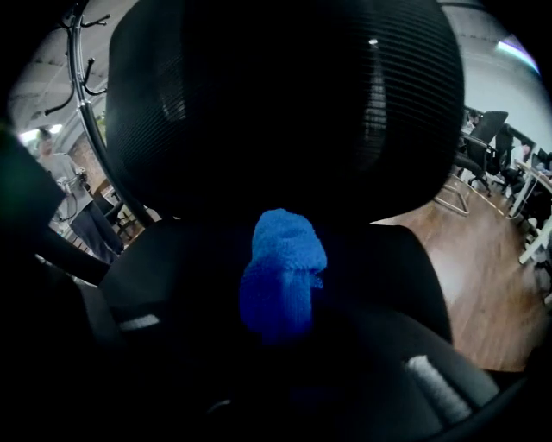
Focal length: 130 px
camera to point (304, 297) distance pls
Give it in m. I'd say 0.067 meters.
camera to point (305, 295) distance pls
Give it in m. I'd say 0.067 meters.
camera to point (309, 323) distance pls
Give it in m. I'd say 0.062 meters.
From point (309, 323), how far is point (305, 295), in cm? Best guess: 1.7 centimeters.
